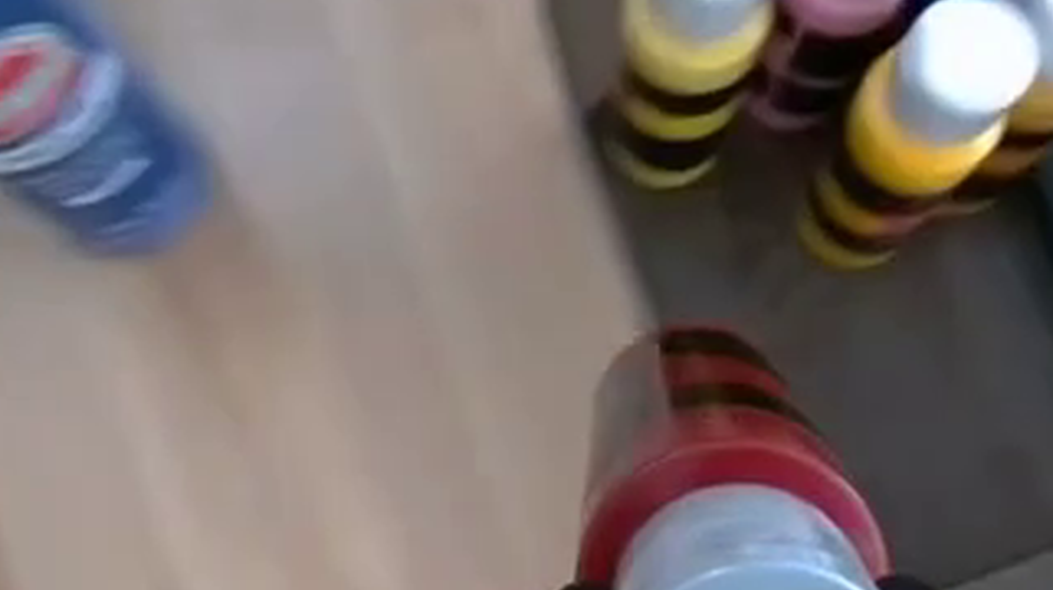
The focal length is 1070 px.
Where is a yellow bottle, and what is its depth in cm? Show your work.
Location: (943, 86)
Edges: (864, 86), (962, 174)
Apparent span = sqrt((962 - 864)^2 + (174 - 86)^2) = 132 px
True span: about 3.0 cm
Depth = focal length * true span / apparent span = 1070 * 3.0 / 132 = 24.3 cm
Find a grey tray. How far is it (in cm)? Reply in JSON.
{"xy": [1044, 467], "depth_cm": 32.0}
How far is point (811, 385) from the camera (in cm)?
31.8
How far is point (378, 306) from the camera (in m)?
0.310
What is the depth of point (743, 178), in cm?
32.5
